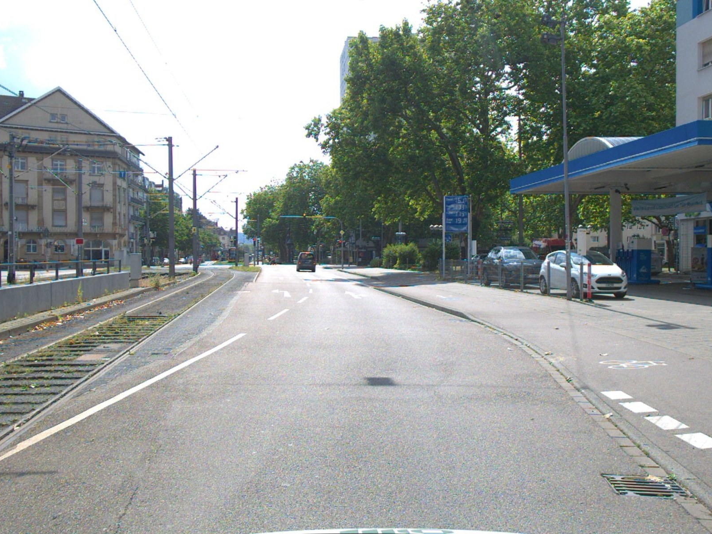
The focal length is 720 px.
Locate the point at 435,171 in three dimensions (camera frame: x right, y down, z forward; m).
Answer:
(6.44, -7.31, 57.93)

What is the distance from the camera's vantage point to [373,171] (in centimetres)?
5359

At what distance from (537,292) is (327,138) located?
3208 cm

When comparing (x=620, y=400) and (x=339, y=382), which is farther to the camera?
(x=339, y=382)

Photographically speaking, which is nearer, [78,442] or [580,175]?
[78,442]

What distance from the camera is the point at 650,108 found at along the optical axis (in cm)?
4842

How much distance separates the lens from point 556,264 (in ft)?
78.0

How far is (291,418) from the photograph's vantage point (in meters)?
6.92

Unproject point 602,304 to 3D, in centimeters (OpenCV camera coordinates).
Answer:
(668, 95, 1943)

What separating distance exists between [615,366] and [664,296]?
14.2m

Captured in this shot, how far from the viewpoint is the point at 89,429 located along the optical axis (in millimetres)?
6402

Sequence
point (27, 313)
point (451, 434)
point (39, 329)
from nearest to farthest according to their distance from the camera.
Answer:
point (451, 434) → point (39, 329) → point (27, 313)

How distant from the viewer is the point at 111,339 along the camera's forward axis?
12783 mm

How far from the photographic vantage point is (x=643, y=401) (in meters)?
7.86

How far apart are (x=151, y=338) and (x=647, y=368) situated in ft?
27.3

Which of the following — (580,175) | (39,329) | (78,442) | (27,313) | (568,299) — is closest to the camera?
(78,442)

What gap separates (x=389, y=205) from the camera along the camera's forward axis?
210 feet

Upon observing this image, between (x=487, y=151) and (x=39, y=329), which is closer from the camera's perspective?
(x=39, y=329)

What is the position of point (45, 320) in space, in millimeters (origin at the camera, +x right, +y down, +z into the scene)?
(-6485, 1055, 15021)

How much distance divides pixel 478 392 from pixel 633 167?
20771 millimetres

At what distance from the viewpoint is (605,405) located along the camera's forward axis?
25.4 ft

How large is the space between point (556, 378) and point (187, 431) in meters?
5.08

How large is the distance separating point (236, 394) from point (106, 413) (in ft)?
4.97
